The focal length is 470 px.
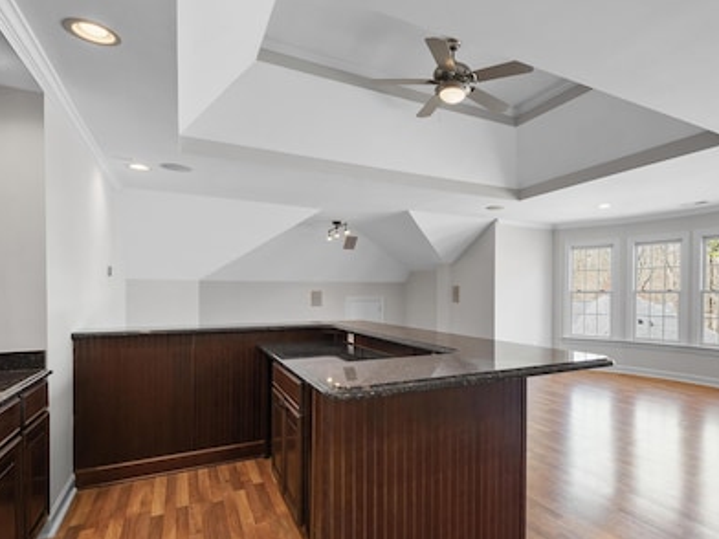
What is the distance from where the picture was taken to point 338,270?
8267mm

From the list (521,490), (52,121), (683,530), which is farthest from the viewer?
(52,121)

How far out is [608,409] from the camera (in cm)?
460

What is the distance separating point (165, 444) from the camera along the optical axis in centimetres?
345

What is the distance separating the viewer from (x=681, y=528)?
223 cm

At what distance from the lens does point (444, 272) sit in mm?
7882

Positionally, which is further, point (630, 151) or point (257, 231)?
point (257, 231)

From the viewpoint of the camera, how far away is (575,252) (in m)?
7.18

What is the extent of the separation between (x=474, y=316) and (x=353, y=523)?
591 cm

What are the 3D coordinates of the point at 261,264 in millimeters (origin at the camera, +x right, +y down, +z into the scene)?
(-1426, -38, 7605)

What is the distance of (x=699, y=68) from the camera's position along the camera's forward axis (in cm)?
231

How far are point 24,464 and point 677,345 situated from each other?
687cm

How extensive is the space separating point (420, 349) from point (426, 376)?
0.93m

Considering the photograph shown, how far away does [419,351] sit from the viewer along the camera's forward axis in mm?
2477

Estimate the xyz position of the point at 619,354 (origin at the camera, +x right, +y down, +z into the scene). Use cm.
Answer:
(397, 130, 657)

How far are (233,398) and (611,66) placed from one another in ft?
10.7

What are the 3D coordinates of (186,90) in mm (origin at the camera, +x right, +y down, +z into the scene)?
(-1127, -1196, 3513)

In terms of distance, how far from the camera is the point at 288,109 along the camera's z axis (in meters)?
4.36

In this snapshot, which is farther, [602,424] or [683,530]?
[602,424]

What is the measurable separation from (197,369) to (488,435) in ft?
7.89

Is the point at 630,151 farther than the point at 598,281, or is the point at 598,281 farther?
the point at 598,281

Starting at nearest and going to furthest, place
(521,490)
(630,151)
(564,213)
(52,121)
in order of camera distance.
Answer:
(521,490) < (52,121) < (630,151) < (564,213)

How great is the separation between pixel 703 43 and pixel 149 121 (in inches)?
126
